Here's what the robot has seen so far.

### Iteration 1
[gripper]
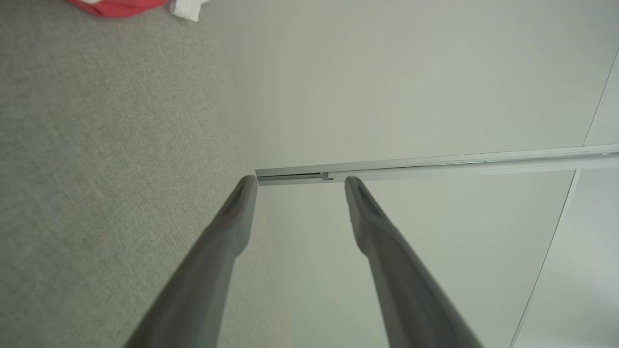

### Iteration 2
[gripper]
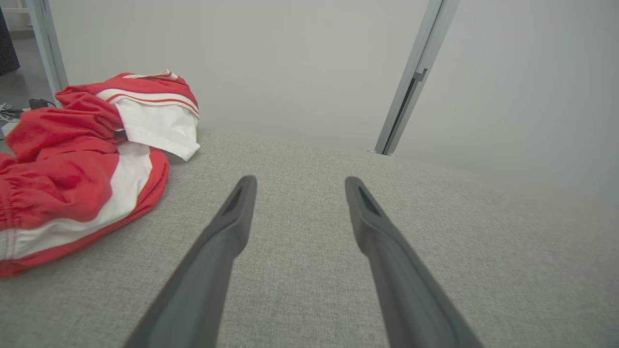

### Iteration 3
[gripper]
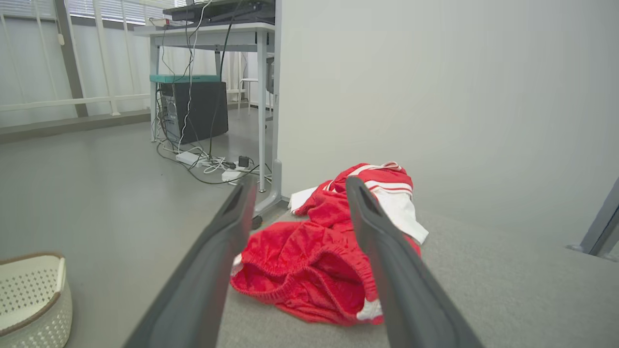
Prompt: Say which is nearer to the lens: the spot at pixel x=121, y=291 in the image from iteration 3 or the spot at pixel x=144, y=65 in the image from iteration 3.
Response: The spot at pixel x=121, y=291 in the image from iteration 3.

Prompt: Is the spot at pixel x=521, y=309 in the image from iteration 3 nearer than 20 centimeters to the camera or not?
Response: No.

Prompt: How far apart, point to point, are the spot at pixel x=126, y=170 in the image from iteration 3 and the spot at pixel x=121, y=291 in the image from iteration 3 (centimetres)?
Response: About 101.4 centimeters.

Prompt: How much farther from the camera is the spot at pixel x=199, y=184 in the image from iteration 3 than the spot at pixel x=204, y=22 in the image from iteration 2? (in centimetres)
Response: 73.9 centimeters.

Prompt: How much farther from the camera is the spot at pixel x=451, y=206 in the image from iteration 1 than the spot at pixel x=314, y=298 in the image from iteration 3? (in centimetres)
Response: 54.9 centimeters.

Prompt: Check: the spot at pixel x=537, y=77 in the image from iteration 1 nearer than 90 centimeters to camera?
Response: Yes.

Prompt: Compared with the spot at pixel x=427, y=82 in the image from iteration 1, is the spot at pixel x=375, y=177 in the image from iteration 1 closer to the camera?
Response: No.

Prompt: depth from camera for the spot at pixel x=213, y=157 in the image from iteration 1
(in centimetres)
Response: About 27.4 centimeters.

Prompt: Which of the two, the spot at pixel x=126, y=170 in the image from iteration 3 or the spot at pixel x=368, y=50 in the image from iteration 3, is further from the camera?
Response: The spot at pixel x=126, y=170 in the image from iteration 3.

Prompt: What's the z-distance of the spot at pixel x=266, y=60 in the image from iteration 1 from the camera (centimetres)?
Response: About 62.5 centimeters.

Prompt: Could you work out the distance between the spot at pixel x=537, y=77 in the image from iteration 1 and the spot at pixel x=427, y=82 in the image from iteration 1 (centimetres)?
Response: About 29.4 centimeters.

